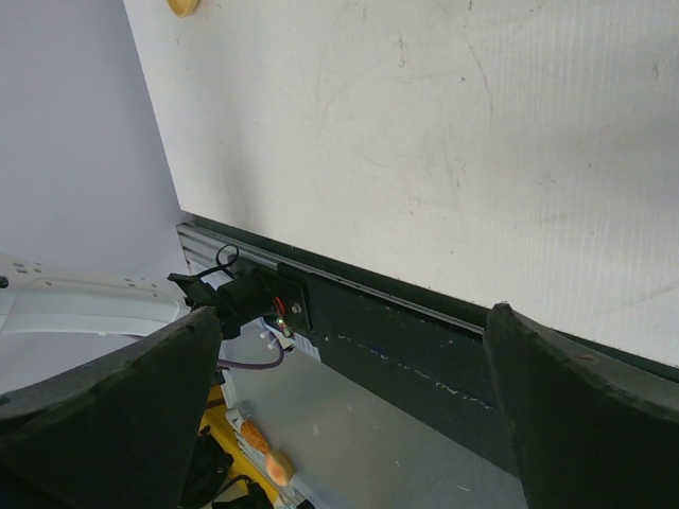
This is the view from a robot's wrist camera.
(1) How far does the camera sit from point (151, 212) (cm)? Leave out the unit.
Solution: 83
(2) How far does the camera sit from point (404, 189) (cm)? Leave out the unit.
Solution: 39
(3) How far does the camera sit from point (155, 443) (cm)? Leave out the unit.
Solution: 10
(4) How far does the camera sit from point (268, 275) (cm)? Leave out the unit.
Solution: 63
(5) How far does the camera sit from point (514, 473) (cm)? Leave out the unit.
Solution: 40
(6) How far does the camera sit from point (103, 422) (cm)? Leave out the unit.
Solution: 8
